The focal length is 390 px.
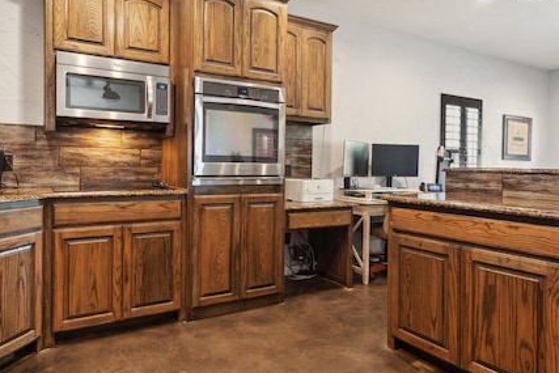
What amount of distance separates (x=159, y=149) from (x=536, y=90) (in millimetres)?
6532

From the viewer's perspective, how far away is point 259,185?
9.98ft

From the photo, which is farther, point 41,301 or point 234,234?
point 234,234

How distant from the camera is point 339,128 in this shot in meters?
4.43

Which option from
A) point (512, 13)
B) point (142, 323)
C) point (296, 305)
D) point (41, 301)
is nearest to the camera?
point (41, 301)

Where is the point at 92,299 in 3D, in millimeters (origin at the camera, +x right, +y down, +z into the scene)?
(-1193, 710, 2421)

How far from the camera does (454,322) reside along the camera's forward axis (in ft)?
6.93

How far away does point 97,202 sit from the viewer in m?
2.38

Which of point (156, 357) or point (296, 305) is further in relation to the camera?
point (296, 305)

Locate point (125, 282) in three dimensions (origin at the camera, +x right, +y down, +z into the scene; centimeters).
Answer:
(-102, 62, 252)

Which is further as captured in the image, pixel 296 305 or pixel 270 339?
pixel 296 305

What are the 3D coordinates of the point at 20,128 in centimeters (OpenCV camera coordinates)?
(-185, -41, 258)

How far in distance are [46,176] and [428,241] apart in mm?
2577

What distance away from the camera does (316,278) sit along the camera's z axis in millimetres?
4021

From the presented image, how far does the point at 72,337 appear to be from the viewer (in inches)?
96.9

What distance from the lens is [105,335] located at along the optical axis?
2528 mm

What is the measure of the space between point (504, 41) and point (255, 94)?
4.17m

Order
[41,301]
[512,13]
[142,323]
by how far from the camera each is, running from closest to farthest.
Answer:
[41,301] → [142,323] → [512,13]

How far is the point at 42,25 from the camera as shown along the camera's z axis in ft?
8.57

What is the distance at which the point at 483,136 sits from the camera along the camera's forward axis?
6049 mm

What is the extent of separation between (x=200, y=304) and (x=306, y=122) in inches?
81.5

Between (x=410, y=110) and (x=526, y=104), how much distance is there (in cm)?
282

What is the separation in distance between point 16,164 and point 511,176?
3.27 m
